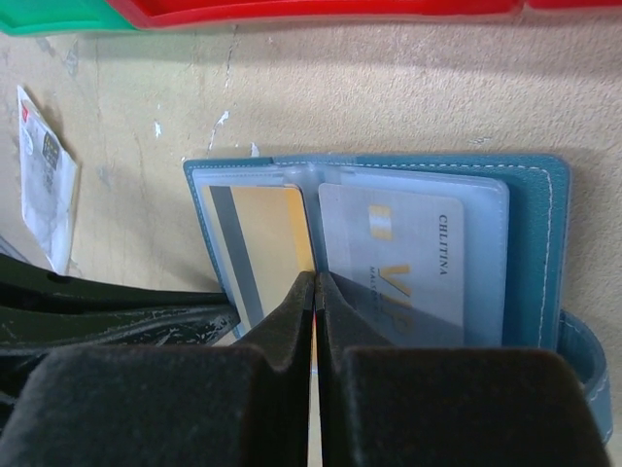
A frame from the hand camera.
Input: Would the hand remain short of the gold card seen at [267, 233] following a 3 cm forward move along its axis?
Output: no
Input: Please say if the card holder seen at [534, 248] is on the left or right of the tool.
Output: right
Input: how far left-right is the gold card seen at [267, 233] relative to the hand
Output: left: 1.9 cm
Input: The silver card seen at [409, 263] right of the gripper?
Output: yes
Input: Compute the depth of the silver card seen at [409, 263] in camera coordinates.
Output: 11.7 cm
